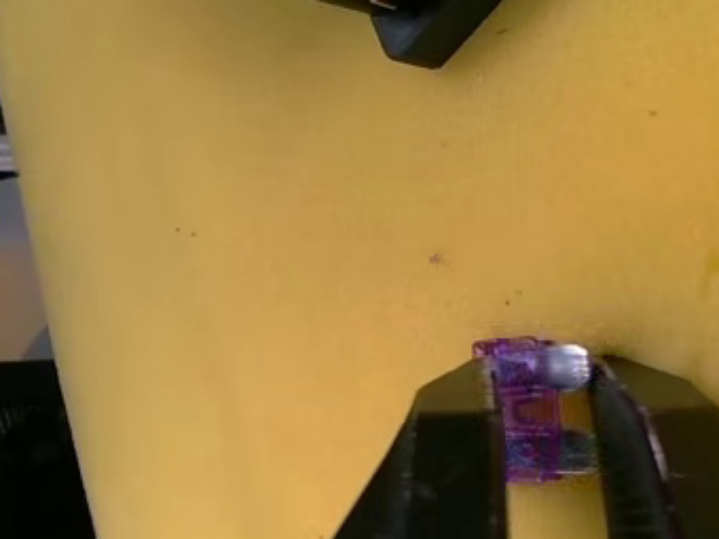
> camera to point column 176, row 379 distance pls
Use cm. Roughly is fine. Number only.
18
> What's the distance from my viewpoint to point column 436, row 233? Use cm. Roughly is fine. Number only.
12
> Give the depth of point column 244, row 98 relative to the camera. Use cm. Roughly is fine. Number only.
15
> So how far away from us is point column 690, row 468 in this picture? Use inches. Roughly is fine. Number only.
3
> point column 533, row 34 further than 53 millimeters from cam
yes
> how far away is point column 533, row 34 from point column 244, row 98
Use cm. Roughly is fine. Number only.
7
